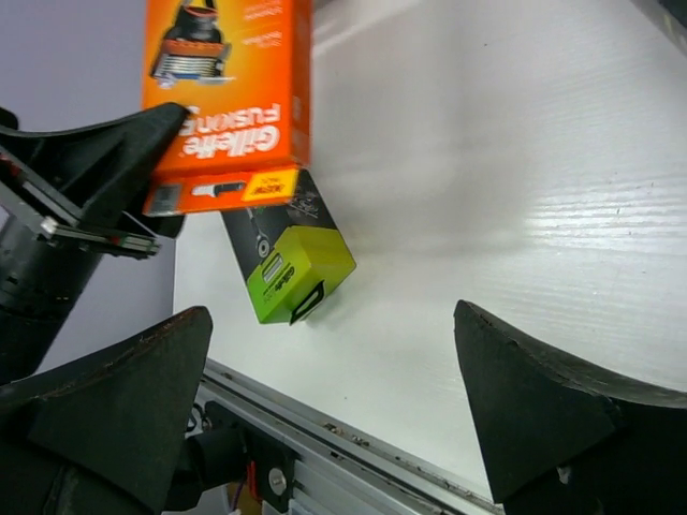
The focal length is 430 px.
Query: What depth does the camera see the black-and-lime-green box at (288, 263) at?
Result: 37.4 cm.
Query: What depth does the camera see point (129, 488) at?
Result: 9.4 cm.
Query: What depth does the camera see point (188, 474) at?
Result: 42.9 cm.
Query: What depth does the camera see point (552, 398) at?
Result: 8.0 cm.
